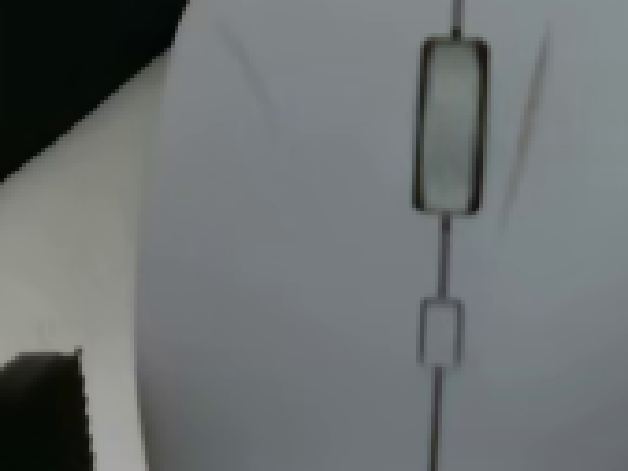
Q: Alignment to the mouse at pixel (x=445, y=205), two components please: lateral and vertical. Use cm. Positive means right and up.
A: (-0.3, 2.4)
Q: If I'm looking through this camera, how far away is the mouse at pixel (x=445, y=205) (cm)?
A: 10.9
